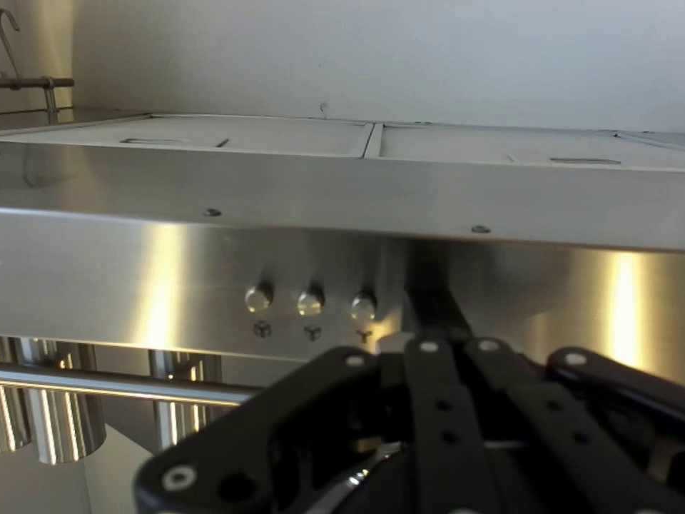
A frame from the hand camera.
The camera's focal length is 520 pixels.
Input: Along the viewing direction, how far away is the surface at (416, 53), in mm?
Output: ~608 mm
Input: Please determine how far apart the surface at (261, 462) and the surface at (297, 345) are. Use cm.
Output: ~9.6 cm
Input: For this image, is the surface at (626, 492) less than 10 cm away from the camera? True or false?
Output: True
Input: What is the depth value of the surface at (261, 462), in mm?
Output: ~89 mm
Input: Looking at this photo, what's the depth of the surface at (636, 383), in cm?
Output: ~11.2 cm
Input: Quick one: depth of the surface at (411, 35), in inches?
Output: ~23.7 in
